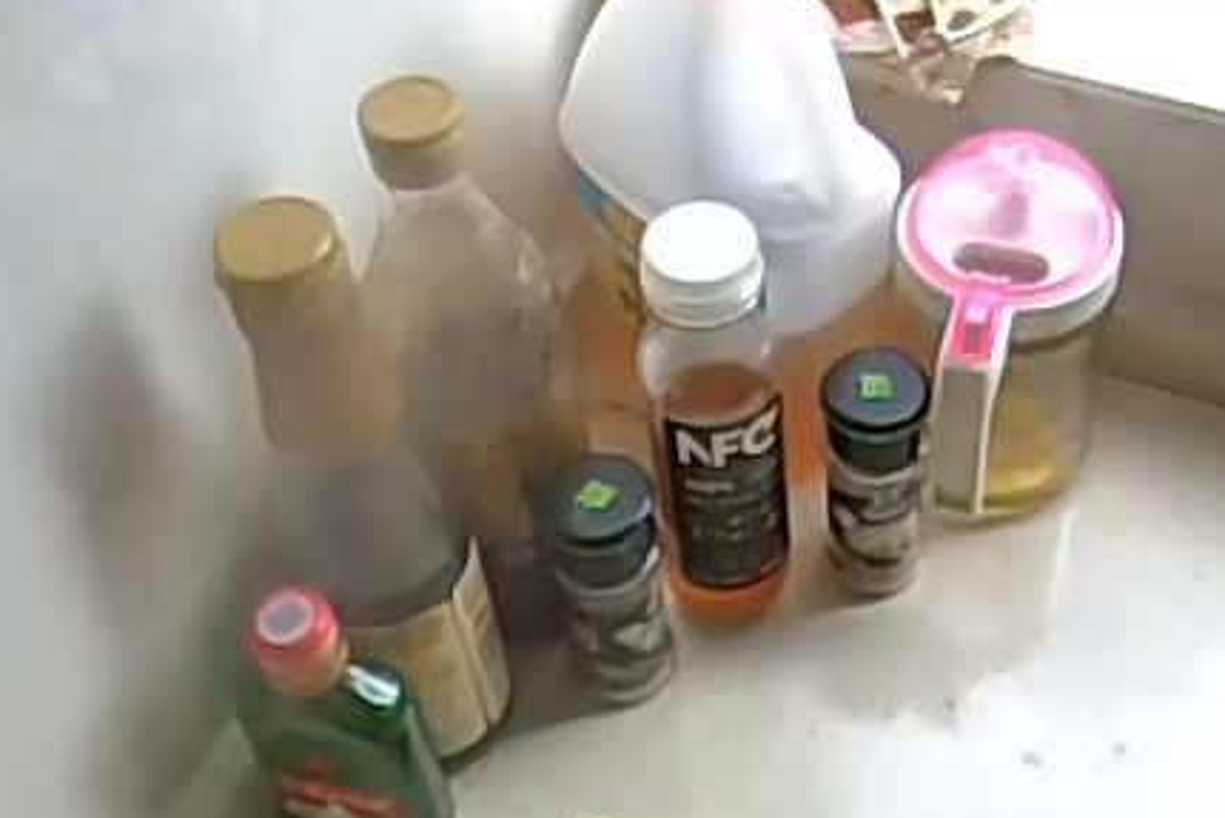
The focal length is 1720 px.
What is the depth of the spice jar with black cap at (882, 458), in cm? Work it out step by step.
Edge pixels: (876, 346), (876, 599)
True size ~ 9.6 cm
Size in pixels = 599 - 346 = 253 px
Distance from the camera = focal length * true size / size in pixels = 1720 * 9.6 / 253 = 65.3 cm
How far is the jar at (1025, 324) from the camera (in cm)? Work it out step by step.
Edge pixels: (1008, 129), (1008, 519)
True size ~ 15.0 cm
Size in pixels = 519 - 129 = 390 px
Distance from the camera = focal length * true size / size in pixels = 1720 * 15.0 / 390 = 66.2 cm
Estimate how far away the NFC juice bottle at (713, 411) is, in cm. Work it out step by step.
Edge pixels: (682, 202), (743, 623)
True size ~ 15.4 cm
Size in pixels = sqrt((743 - 682)**2 + (623 - 202)**2) = 425 px
Distance from the camera = focal length * true size / size in pixels = 1720 * 15.4 / 425 = 62.3 cm
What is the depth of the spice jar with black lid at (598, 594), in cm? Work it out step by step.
Edge pixels: (588, 452), (625, 705)
True size ~ 9.3 cm
Size in pixels = sqrt((625 - 588)**2 + (705 - 452)**2) = 256 px
Distance from the camera = focal length * true size / size in pixels = 1720 * 9.3 / 256 = 62.5 cm
